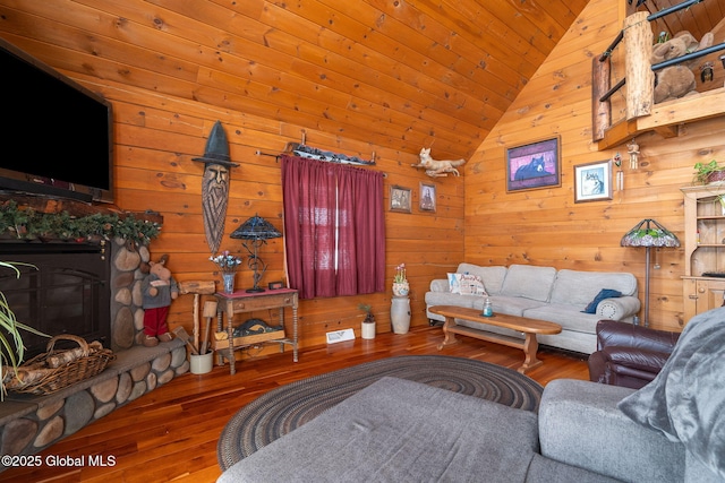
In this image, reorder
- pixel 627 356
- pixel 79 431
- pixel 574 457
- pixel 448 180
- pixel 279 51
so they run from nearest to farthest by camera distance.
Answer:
pixel 574 457, pixel 627 356, pixel 79 431, pixel 279 51, pixel 448 180

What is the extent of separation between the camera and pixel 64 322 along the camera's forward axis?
220cm

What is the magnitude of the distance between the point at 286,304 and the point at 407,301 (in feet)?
5.50

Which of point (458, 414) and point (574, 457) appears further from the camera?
point (458, 414)

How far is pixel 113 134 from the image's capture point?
2.69 metres

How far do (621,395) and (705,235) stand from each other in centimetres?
326

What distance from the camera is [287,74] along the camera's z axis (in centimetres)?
313

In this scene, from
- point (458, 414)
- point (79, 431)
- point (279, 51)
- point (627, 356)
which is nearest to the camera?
point (458, 414)

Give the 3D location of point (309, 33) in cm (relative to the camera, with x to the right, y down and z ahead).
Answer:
(-45, -177, 288)

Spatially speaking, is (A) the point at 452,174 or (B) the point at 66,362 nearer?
(B) the point at 66,362

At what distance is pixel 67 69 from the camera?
2.46m

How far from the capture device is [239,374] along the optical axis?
2.88 meters

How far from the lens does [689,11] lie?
344 cm

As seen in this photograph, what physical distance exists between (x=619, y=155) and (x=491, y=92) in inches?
64.4

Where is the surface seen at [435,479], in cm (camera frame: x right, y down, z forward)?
(20, 65, 93)

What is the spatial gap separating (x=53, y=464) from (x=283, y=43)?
316 cm

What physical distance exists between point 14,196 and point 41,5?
126 centimetres

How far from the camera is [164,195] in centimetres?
292

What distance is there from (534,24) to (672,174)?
214 cm

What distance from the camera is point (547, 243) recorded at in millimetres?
4363

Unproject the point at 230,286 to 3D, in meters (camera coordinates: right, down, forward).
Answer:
(-1.18, 0.41, 3.04)

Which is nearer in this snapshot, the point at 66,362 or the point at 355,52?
the point at 66,362

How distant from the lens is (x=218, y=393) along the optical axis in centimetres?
253
